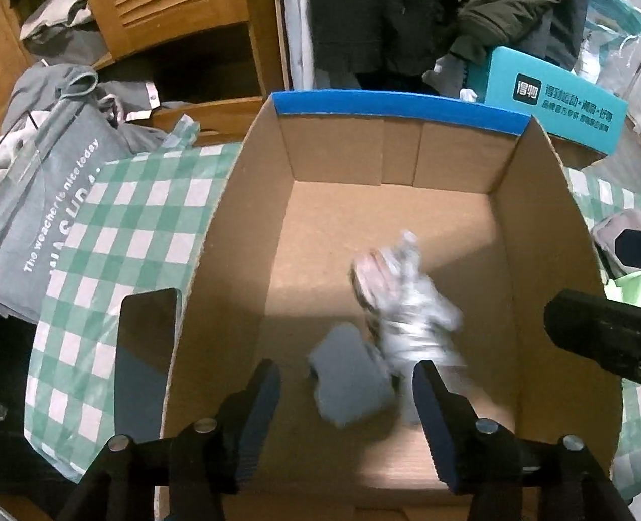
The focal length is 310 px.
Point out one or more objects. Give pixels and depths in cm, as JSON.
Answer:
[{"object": "cardboard box", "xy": [548, 259], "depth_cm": 18.0}]

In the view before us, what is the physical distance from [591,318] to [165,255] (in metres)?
0.35

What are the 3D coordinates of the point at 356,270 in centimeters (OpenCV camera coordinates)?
(2.8, 0.7, 23.5)

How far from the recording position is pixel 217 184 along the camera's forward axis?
336 millimetres

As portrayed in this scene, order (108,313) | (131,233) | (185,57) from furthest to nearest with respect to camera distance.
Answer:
(185,57)
(131,233)
(108,313)

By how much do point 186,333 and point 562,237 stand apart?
238 mm

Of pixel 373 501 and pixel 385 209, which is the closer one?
pixel 373 501

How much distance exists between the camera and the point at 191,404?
0.14 metres

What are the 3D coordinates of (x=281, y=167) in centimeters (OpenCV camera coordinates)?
(-3.7, -8.8, 28.2)

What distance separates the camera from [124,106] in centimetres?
66.2

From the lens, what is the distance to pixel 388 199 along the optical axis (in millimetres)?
300

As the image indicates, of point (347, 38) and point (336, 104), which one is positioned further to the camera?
point (347, 38)

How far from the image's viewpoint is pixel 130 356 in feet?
0.82

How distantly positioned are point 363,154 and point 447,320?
0.17 m

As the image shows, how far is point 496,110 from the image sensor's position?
202 mm

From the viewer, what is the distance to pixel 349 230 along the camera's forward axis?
28.9 cm

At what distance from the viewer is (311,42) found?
1.590ft

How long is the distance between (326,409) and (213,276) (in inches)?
4.40
